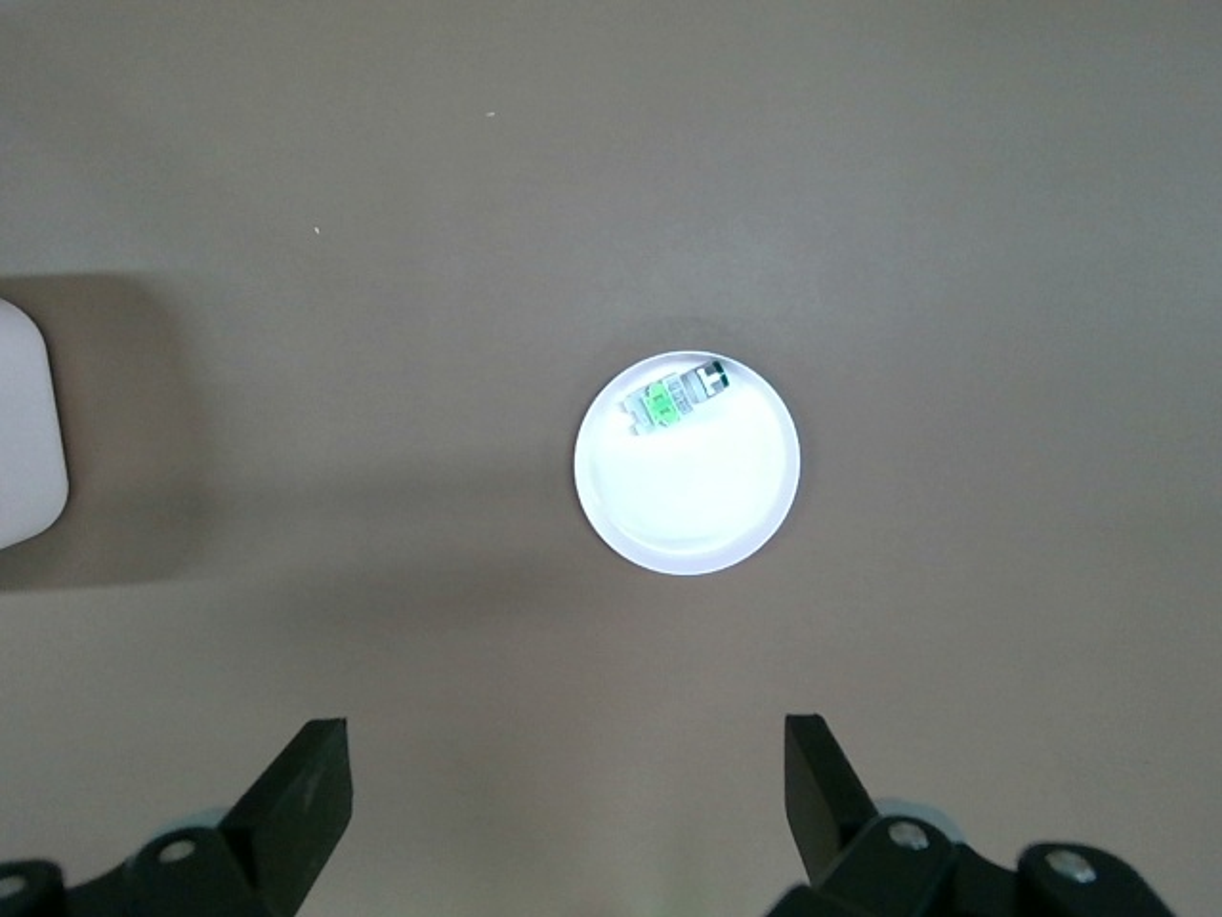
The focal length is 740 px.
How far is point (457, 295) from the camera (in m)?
0.601
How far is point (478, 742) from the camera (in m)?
0.653
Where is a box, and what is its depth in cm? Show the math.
Location: (21, 432)
Edge pixels: (35, 323), (35, 535)
Apparent size = 535 - 323 = 212 px
Physical size ≈ 16.8 cm
Depth = focal length * physical size / apparent size = 740 * 16.8 / 212 = 58.6 cm
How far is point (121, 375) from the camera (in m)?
0.606
